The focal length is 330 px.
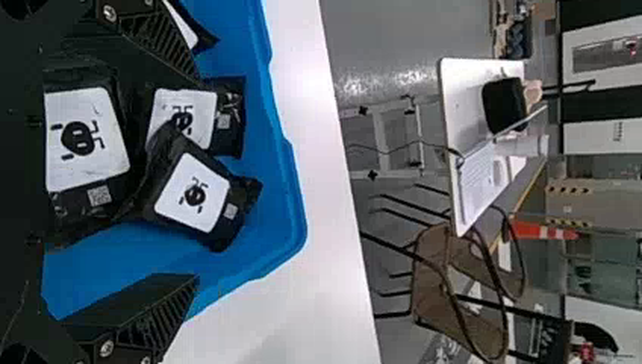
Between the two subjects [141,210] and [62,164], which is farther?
[141,210]

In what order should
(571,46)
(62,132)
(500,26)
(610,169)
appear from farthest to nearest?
(610,169) > (571,46) > (500,26) > (62,132)

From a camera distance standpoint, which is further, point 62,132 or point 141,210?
point 141,210

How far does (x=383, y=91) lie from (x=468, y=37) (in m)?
1.807

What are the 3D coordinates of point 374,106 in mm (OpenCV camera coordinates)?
(212, -294, 1306)

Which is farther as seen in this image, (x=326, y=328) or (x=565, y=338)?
(x=565, y=338)

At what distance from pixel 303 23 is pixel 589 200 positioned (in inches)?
325.56

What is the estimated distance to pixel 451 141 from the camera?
1.056 m

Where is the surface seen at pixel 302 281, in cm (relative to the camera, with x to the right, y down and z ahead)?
(-2.8, 14.5, 47.1)

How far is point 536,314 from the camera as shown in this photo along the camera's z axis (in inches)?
75.27

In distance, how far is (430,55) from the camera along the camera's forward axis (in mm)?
2638

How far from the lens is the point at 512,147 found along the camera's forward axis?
1412 mm

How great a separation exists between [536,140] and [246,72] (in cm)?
141.4

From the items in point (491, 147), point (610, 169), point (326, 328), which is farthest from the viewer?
point (610, 169)

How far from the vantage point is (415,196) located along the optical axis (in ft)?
7.875

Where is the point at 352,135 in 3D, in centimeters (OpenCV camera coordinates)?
(17.3, -25.4, 185.5)

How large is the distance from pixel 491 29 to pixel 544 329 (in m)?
5.663

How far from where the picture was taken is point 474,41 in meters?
3.406

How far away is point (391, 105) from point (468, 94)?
27.7 cm

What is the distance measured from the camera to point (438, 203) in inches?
105.84

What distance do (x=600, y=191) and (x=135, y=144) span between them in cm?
848.1

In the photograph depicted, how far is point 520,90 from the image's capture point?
123.9cm

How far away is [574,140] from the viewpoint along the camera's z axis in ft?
25.939
